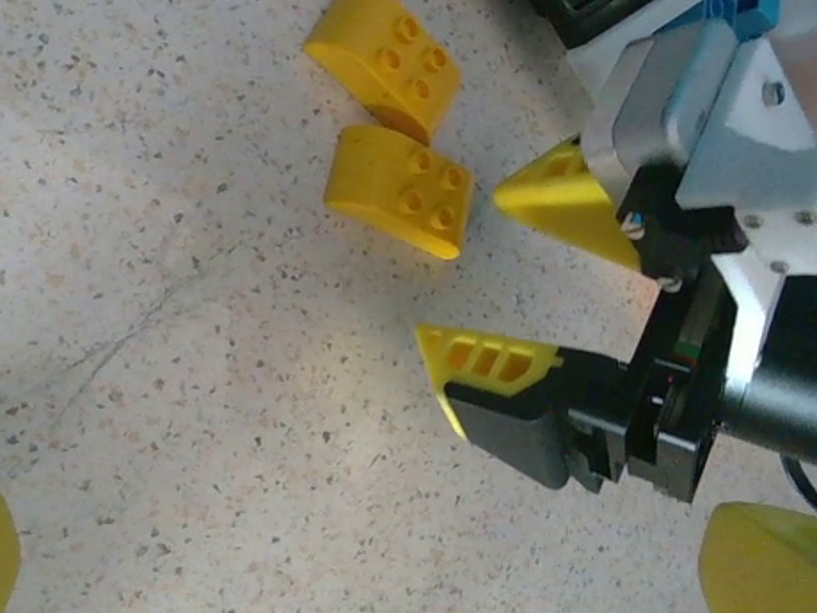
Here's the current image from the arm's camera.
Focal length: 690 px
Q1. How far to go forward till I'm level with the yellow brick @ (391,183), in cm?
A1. 17.4 centimeters

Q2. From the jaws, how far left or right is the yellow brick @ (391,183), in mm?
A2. right by 12 millimeters

